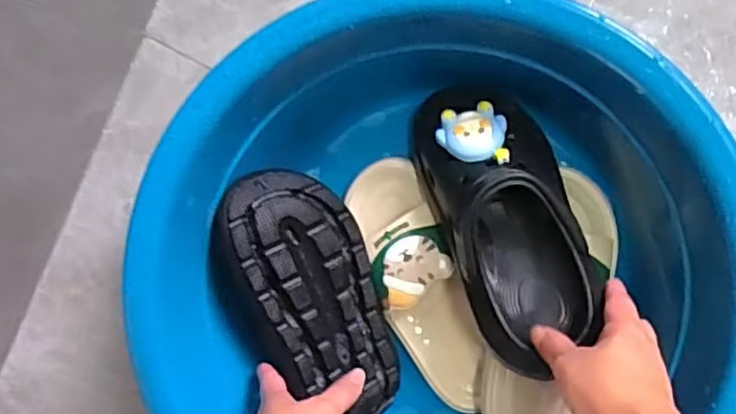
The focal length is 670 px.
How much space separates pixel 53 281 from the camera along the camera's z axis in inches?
27.76

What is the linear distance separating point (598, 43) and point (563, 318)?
0.669 ft

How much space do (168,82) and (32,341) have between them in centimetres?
32.0

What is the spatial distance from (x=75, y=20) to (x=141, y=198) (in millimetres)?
175

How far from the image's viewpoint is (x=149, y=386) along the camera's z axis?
0.510m

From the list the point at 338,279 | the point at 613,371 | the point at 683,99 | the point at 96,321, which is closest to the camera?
the point at 613,371

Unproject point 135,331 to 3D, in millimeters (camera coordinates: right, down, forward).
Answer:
(-176, 94, 506)

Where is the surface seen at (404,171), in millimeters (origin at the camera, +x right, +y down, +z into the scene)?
(34, -33, 616)

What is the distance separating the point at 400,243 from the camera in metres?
0.586

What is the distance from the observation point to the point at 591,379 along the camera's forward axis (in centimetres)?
39.7

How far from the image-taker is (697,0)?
590 mm

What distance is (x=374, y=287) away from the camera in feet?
1.937

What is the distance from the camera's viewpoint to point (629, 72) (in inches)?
17.62

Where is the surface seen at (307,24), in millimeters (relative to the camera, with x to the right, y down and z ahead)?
(-42, -128, 467)

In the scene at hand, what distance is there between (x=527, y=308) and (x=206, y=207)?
270 millimetres

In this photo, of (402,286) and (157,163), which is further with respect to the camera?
(402,286)

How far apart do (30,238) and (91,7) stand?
0.755ft

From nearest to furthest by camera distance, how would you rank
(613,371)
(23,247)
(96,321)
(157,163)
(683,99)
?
(613,371), (683,99), (157,163), (23,247), (96,321)

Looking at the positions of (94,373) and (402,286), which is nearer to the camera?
(402,286)

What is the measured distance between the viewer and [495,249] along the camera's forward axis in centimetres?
54.0

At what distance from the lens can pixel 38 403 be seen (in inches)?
27.68

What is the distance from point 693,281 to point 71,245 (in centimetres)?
58.0

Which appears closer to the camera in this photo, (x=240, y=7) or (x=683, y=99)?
(x=683, y=99)
